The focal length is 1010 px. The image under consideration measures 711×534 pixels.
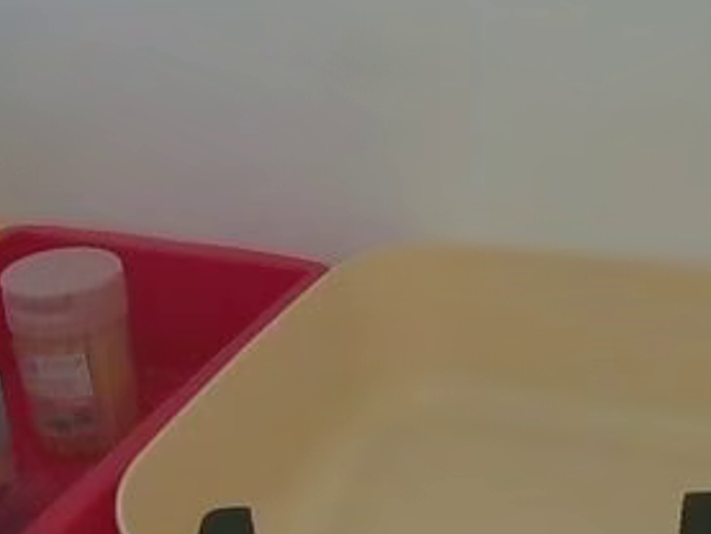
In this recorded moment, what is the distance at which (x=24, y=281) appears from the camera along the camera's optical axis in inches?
16.68

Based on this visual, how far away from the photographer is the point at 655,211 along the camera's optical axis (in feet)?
1.428

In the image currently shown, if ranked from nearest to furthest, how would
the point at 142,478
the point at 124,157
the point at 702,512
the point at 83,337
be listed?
the point at 702,512, the point at 142,478, the point at 83,337, the point at 124,157

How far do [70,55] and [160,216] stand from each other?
89 mm

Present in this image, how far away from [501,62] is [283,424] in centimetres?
18.0

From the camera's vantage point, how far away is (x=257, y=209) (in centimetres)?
50.3

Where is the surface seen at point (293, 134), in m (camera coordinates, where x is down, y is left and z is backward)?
(-0.062, 0.028, -0.484)

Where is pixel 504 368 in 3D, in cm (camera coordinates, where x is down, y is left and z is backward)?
(4.8, -7.0, -47.2)

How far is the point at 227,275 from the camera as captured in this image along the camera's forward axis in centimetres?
47.7

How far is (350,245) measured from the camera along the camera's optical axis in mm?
494

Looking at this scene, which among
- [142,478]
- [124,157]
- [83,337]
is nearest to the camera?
[142,478]

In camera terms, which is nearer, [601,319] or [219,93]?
[601,319]

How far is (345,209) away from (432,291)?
0.060m

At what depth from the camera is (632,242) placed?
44.4 cm

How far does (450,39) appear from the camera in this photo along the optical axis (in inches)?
17.32

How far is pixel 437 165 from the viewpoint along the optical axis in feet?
1.527

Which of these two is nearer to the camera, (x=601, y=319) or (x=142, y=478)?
(x=142, y=478)

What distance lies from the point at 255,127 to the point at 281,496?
183 millimetres

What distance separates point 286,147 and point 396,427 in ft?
0.468

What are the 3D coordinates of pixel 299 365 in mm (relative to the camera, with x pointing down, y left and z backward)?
(40, 22, -407)

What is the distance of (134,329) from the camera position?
1.654ft

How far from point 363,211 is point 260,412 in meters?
0.140
